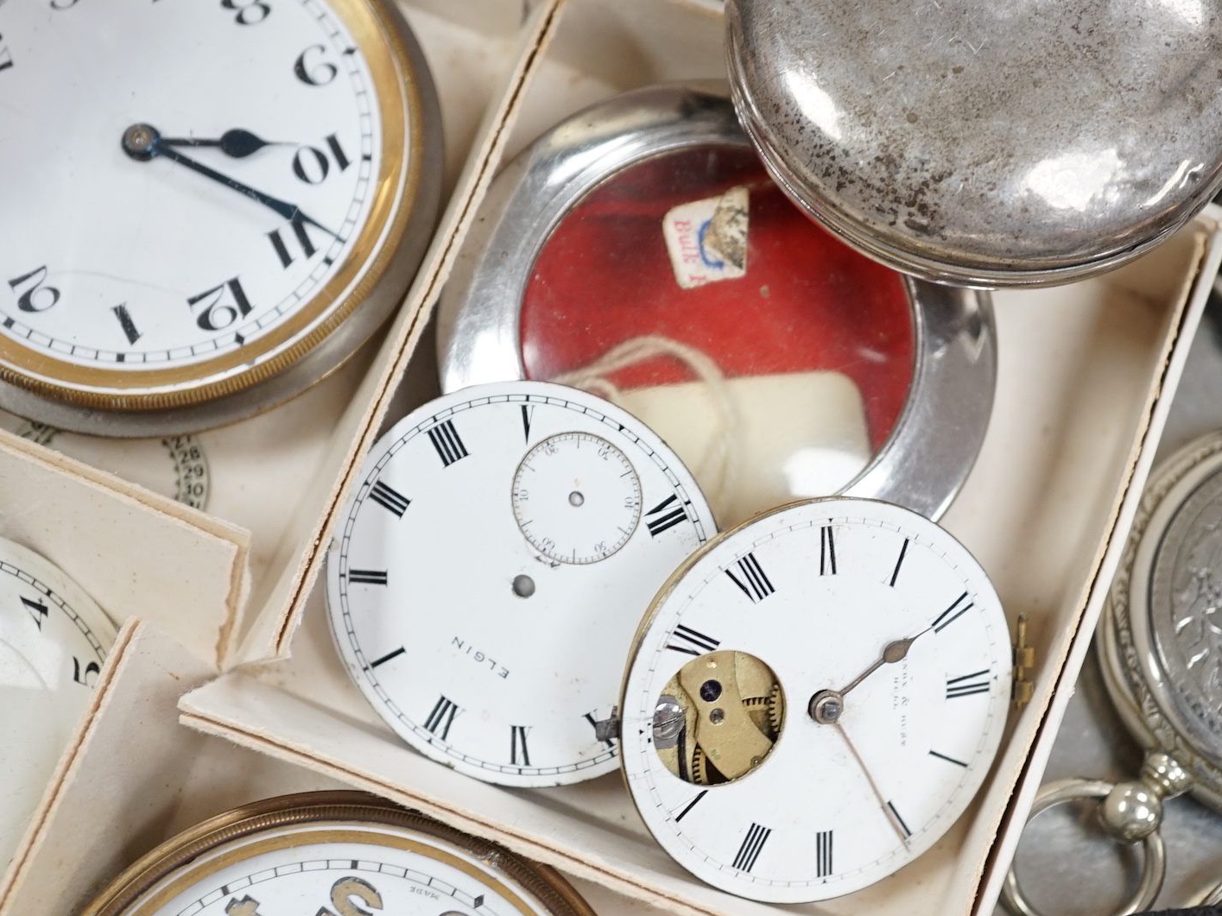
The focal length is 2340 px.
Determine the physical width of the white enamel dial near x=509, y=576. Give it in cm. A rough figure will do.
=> 4 cm
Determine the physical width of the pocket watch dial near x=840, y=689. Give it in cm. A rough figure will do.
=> 4 cm
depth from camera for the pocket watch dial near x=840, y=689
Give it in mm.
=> 231 mm
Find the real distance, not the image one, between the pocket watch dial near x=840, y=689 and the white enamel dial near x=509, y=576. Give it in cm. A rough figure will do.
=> 4 cm
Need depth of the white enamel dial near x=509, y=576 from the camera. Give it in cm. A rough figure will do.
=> 24 cm
